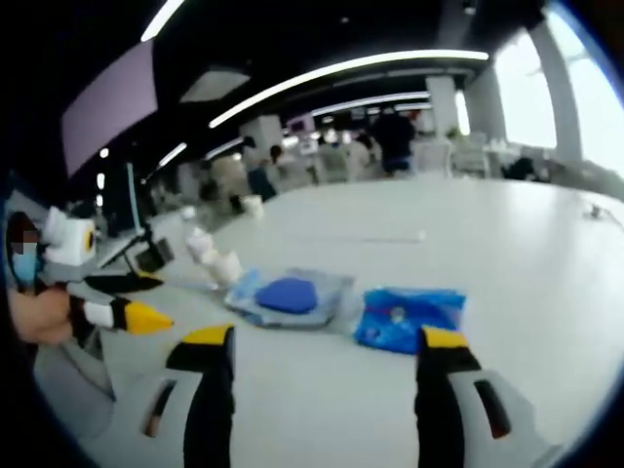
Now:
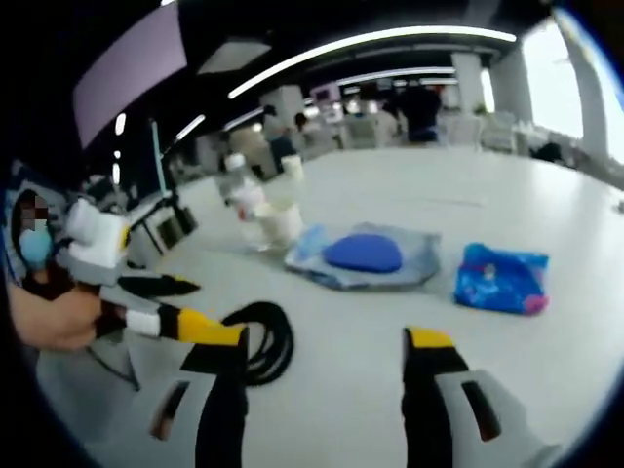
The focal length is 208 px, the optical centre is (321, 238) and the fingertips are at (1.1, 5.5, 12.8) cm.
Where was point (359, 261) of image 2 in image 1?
[280, 303]
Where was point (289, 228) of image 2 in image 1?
[228, 273]
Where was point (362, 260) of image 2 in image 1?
[282, 302]
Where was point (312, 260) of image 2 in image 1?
[246, 301]
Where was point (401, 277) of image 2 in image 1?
[310, 318]
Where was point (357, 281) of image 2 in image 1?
[274, 320]
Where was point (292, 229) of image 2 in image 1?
[232, 273]
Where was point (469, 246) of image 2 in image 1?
[369, 293]
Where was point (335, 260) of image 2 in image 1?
[262, 302]
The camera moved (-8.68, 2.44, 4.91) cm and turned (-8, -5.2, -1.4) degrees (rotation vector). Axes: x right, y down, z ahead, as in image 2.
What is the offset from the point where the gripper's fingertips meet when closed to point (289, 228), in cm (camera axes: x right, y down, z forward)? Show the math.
Same point in image 1: (228, 273)
Lens distortion: too large to triangulate
Depth ≈ 30.9 cm
Right of the camera ≈ -4.9 cm
Down from the camera ≈ -1.4 cm
From the fingertips = (right, down, depth) - fingertips = (-4.9, -1.4, 30.9) - (1.1, 5.5, 12.8) = (-6.0, -6.9, 18.1) cm
Between the fingers? no
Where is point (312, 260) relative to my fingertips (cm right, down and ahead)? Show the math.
Same point in image 1: (246, 301)
Lens distortion: too large to triangulate
Depth ≈ 29.9 cm
Right of the camera ≈ -1.4 cm
Down from the camera ≈ 3.3 cm
From the fingertips = (right, down, depth) - fingertips = (-1.4, 3.3, 29.9) - (1.1, 5.5, 12.8) = (-2.5, -2.2, 17.1) cm
Between the fingers? no
